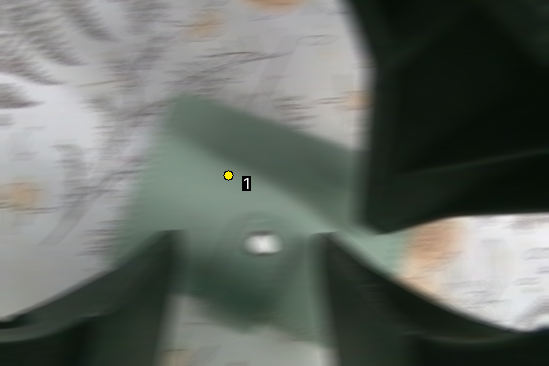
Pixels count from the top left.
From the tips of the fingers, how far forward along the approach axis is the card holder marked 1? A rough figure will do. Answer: 3 centimeters
